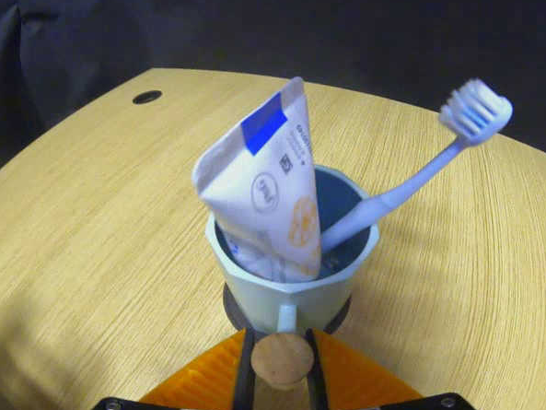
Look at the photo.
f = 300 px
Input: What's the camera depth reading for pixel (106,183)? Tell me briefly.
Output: In camera coordinates, pixel (106,183) has a depth of 34.6 cm.
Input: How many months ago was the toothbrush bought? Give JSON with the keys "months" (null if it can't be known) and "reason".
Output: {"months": null, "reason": "A photo can't show when the toothbrush was bought."}
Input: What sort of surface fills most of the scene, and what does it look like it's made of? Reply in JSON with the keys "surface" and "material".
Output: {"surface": "tabletop", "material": "light wood or wood-effect"}
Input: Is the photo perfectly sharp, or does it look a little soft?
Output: It looks a little soft and slightly blurry.
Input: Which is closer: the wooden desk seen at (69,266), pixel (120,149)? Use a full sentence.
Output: In the depth comparison of the wooden desk seen at (69,266) and pixel (120,149), the closer one is the wooden desk seen at (69,266).
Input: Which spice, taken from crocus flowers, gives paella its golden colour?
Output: Saffron
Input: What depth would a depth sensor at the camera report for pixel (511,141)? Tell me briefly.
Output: The range from the camera to pixel (511,141) is 33.3 cm.
